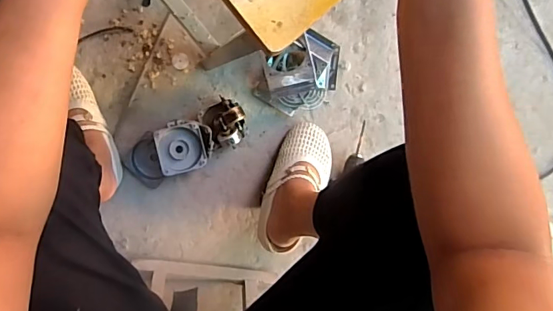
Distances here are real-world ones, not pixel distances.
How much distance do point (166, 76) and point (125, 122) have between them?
0.117 m

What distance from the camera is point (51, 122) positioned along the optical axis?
0.946ft

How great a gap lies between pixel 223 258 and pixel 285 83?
36.5 centimetres

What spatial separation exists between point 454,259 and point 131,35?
0.662m

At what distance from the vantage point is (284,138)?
875 mm

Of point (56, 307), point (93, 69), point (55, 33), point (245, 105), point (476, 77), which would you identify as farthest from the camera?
point (245, 105)

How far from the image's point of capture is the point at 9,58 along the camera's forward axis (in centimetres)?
26.0

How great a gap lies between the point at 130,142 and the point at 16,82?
570 mm

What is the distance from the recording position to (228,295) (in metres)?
0.892

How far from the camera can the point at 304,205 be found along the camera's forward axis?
0.762 meters

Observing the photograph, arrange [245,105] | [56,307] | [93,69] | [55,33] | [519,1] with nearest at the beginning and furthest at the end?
[55,33], [56,307], [93,69], [245,105], [519,1]

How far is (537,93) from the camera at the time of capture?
1.016m

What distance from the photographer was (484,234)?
1.113ft

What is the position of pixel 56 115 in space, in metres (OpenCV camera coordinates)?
(-0.153, -0.028, 0.291)

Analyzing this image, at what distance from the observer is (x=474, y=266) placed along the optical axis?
331 millimetres

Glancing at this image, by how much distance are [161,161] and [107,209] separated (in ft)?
0.512

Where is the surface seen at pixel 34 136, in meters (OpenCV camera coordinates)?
(-0.163, -0.012, 0.281)

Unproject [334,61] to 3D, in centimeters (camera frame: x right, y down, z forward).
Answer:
(11.0, -18.6, 88.5)

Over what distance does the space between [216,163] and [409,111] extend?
0.557 metres

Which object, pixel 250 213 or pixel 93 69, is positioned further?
pixel 250 213

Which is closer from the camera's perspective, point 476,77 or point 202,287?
point 476,77

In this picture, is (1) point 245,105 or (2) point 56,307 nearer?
(2) point 56,307

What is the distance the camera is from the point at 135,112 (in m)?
0.815
